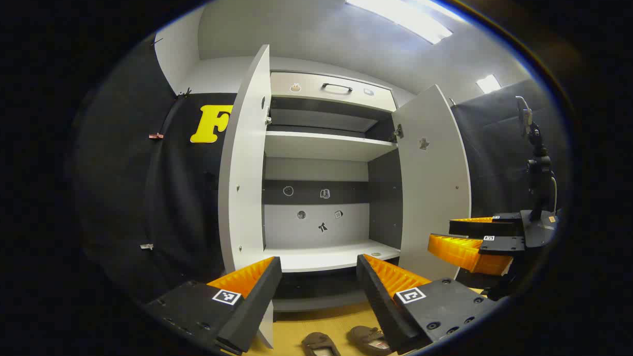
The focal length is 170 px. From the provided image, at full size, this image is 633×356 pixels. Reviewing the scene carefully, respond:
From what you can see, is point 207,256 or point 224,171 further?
point 207,256

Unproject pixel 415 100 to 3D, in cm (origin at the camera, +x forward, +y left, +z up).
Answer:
(43.4, -34.1, 30.7)

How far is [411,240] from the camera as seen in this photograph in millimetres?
448

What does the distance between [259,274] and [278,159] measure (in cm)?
65.7

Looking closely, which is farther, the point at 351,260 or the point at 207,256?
the point at 207,256

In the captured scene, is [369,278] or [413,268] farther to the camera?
[413,268]

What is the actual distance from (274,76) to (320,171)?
0.523 m

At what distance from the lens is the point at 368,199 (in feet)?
2.543

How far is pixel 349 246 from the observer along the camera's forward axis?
0.642 m

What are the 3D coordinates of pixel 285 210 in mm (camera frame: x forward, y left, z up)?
(687, 135, -158)

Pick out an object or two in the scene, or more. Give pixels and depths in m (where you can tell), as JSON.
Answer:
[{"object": "drawer", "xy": [332, 89], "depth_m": 0.568}, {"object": "yellowish floor", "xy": [297, 329]}, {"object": "shoe cabinet", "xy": [326, 147], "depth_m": 0.604}]

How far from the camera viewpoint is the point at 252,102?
0.821 feet

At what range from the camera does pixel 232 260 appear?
0.151 metres

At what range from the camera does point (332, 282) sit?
1.939 ft

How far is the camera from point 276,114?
65.2 centimetres

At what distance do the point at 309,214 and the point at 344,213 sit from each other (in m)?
0.164

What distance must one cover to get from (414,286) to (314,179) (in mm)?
678

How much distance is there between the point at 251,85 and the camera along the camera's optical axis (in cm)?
21.9
